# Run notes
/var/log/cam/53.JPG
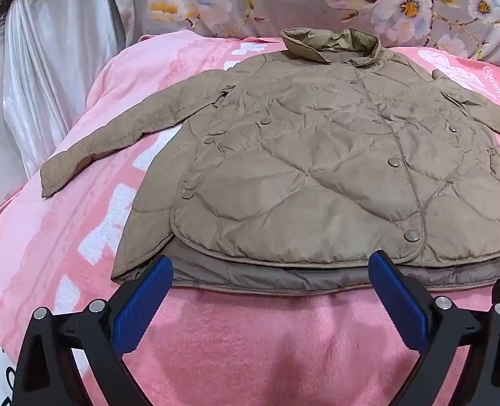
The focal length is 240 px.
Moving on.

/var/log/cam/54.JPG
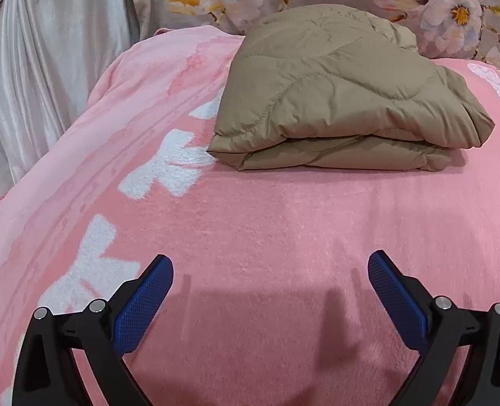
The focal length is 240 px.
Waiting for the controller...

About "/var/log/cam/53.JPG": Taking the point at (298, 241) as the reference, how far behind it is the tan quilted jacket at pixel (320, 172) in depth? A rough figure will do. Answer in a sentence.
It's 5 cm farther away.
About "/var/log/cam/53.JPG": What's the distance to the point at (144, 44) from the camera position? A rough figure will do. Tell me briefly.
56 cm, roughly.
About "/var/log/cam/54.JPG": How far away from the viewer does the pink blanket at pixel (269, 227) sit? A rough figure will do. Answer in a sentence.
It's about 17 cm away.
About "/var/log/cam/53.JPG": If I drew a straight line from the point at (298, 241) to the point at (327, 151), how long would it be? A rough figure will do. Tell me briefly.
Close to 11 cm.
